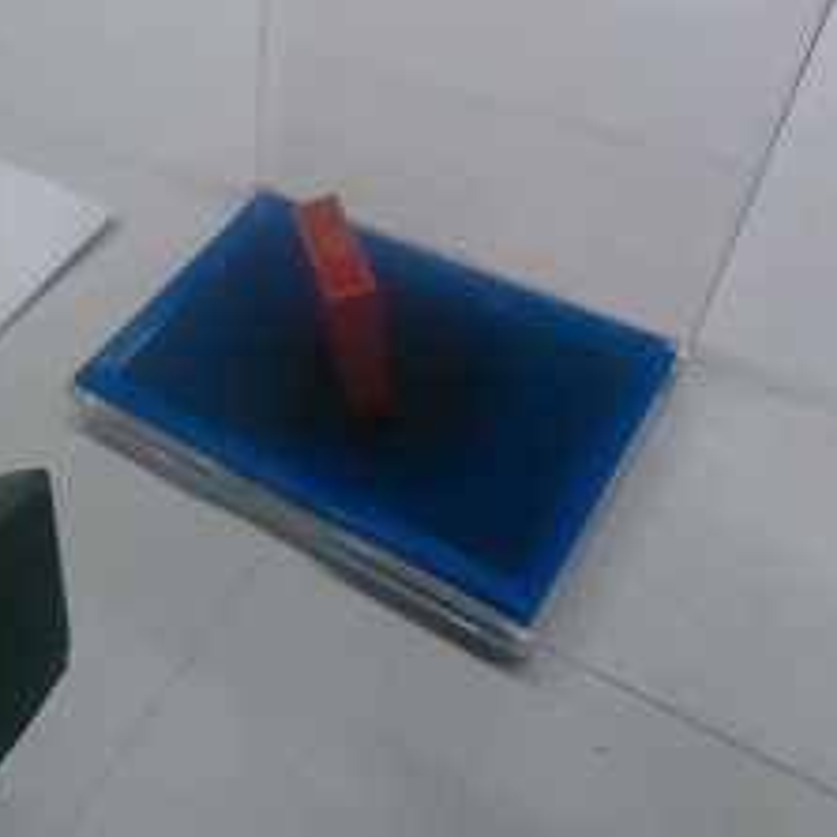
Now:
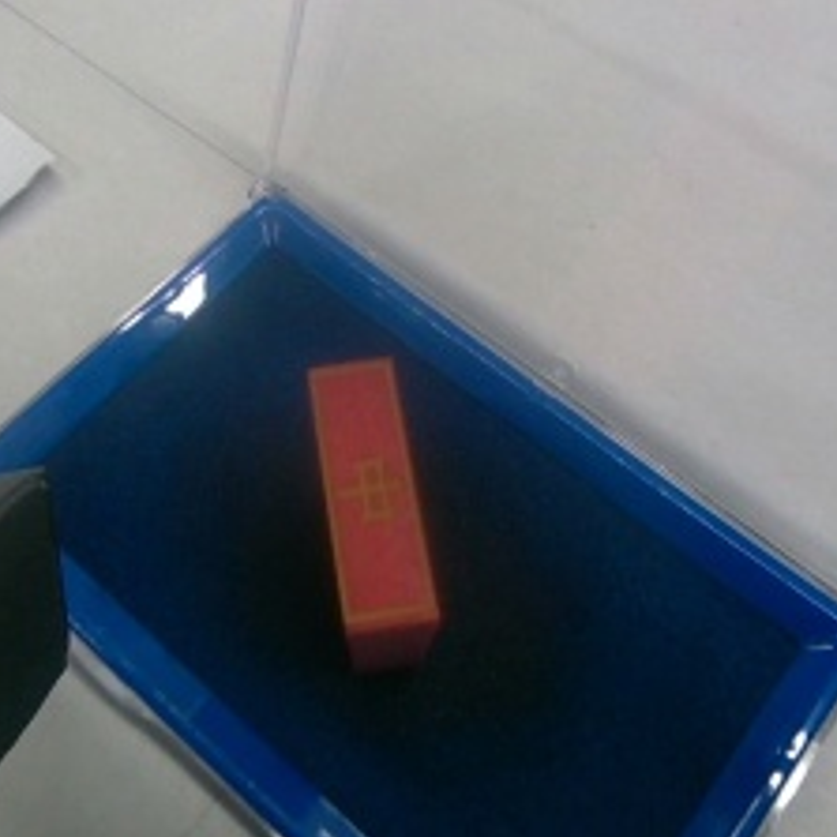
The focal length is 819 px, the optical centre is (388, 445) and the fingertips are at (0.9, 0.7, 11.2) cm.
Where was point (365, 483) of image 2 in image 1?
[330, 243]
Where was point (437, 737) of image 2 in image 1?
[411, 449]
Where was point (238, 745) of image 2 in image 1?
[286, 472]
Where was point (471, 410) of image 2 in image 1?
[407, 285]
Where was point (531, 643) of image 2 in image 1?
[461, 393]
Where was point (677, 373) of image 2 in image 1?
[543, 259]
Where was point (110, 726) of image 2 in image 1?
[201, 509]
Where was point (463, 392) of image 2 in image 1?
[399, 277]
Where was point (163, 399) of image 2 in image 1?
[210, 309]
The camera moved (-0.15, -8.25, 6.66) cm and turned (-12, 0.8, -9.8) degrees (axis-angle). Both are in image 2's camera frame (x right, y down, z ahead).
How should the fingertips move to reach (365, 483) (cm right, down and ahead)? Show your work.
In image 1: (330, 243)
Lens distortion: small
Without the rotation = (330, 243) rotated by (12, -0.8, 9.8) degrees = (367, 40)
Shift in y = 40 − 483 = -443 px
Pixels from centre = 40 − 445 = -405 px
Depth = (focal length × move down − pixels from centre × move ahead) / shift = (819 × (-8.25) − (-405) × 6.66) / (-443) = (-6756.75 − (-2697.3)) / (-443) = -4059.45 / (-443) = 9.2 cm
Right of the camera = (x − centre x) × depth / focal length = (365 − 388) × 9.2 / 819 = -0.3 cm
Down from the camera = (y − centre y) × depth / focal length = (483 − 445) × 9.2 / 819 = 0.4 cm
Offset = (right, down, depth) − fingertips = (-0.3, 0.4, 9.2) − (0.9, 0.7, 11.2) = (-1.2, -0.3, -2.0) cm
Between the fingers? yes
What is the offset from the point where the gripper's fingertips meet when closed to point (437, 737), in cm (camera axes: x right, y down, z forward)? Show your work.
In image 1: (411, 449)
Lens distortion: small
Without the rotation = (411, 449) rotated by (12, -0.8, 9.8) degrees = (414, 279)
Shift in y = 279 − 737 = -458 px
Pixels from centre = 279 − 445 = -166 px
Depth = (focal length × move down − pixels from centre × move ahead) / shift = (819 × (-8.25) − (-166) × 6.66) / (-458) = (-6756.75 − (-1105.56)) / (-458) = -5651.19 / (-458) = 12.3 cm
Right of the camera = (x − centre x) × depth / focal length = (437 − 388) × 12.3 / 819 = 0.7 cm
Down from the camera = (y − centre y) × depth / focal length = (737 − 445) × 12.3 / 819 = 4.4 cm
Offset = (right, down, depth) − fingertips = (0.7, 4.4, 12.3) − (0.9, 0.7, 11.2) = (-0.2, 3.7, 1.1) cm
Between the fingers? no
